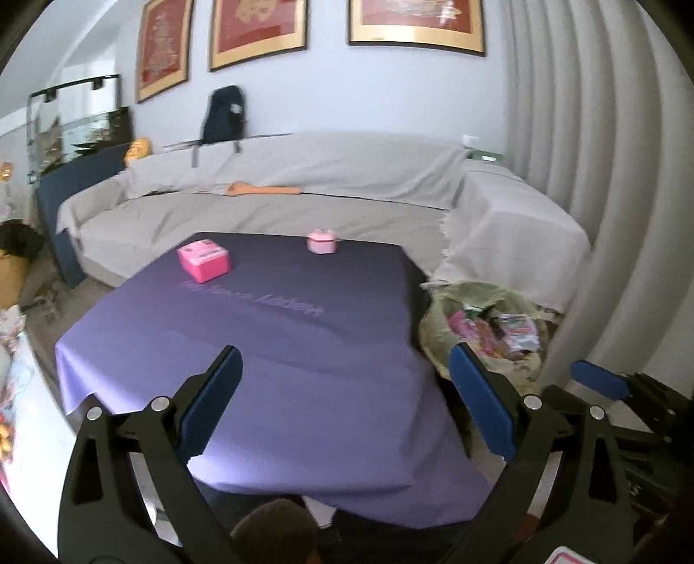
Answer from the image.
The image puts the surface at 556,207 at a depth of 50.6 centimeters.
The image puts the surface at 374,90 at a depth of 110.4 centimeters.
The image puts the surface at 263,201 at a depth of 101.9 centimeters.
